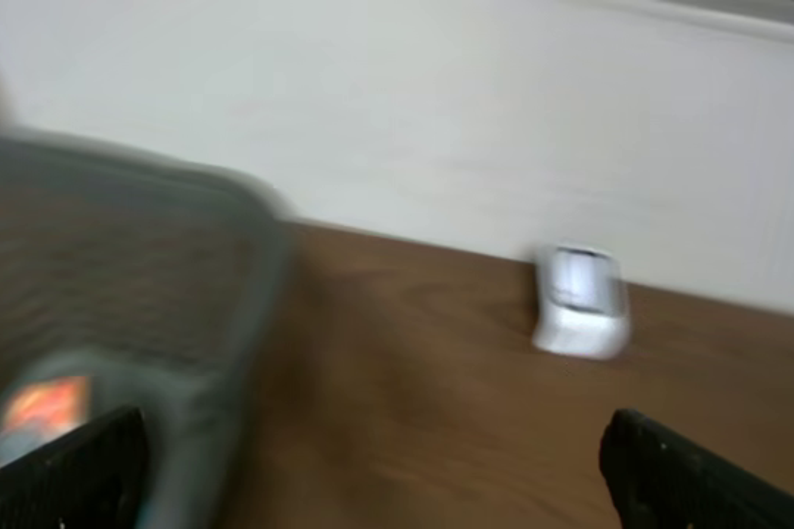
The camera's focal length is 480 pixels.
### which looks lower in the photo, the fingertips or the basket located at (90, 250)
The fingertips

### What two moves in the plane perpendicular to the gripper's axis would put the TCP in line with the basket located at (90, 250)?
Left by 23.7 cm, down by 9.3 cm

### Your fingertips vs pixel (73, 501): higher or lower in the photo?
Higher

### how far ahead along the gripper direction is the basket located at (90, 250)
About 29.3 cm

